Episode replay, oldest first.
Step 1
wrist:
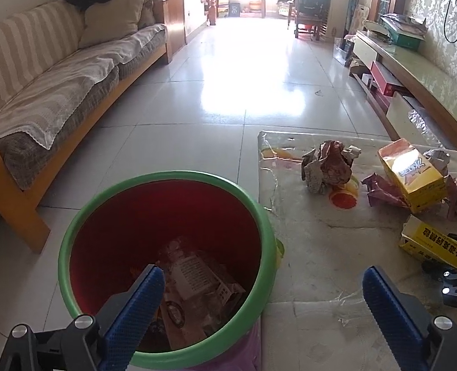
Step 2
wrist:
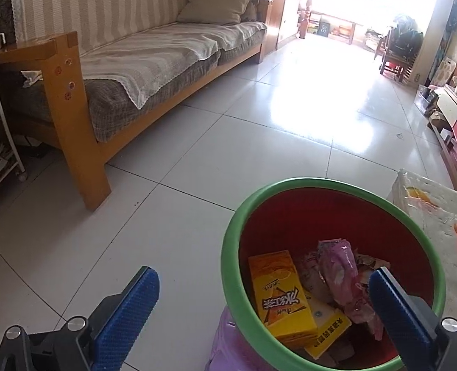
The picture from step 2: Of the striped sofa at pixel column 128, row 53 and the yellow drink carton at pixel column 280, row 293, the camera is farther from the striped sofa.
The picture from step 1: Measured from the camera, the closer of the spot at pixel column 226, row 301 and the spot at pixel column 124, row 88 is the spot at pixel column 226, row 301.
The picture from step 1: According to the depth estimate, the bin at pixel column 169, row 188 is 13.9in from the camera.
